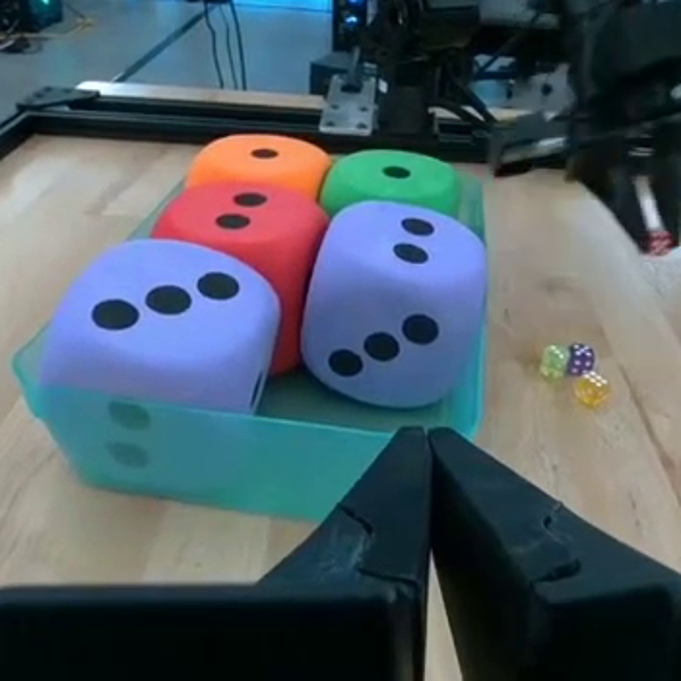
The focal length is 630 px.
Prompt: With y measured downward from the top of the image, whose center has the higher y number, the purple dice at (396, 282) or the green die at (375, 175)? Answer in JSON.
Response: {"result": "the purple dice"}

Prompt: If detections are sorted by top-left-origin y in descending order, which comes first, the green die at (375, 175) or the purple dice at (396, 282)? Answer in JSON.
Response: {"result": "the purple dice"}

